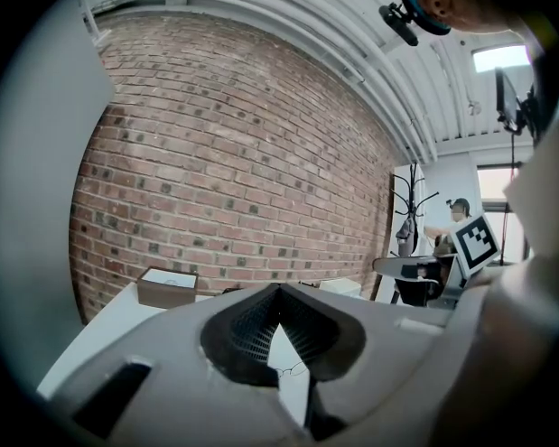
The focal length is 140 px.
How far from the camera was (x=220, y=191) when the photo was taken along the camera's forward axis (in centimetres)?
51.3

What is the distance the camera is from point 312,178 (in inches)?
27.95

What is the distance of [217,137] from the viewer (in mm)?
480

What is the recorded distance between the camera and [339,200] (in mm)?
822

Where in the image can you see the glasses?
(294, 369)

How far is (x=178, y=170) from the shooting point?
0.43 metres

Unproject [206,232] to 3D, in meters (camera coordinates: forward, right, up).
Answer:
(0.500, -0.288, -0.037)

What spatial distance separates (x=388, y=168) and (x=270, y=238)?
1521mm

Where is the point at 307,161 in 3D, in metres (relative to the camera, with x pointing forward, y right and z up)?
(0.689, 0.153, 0.338)

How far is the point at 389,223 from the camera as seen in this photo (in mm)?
1237

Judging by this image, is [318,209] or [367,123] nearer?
[318,209]

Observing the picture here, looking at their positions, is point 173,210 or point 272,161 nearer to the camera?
point 173,210

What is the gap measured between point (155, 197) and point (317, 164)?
791 millimetres

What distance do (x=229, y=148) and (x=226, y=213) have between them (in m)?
0.28

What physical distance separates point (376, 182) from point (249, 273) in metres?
1.25

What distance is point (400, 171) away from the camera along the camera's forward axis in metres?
1.11

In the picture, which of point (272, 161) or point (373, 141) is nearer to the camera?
point (272, 161)

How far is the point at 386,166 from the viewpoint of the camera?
1174 mm
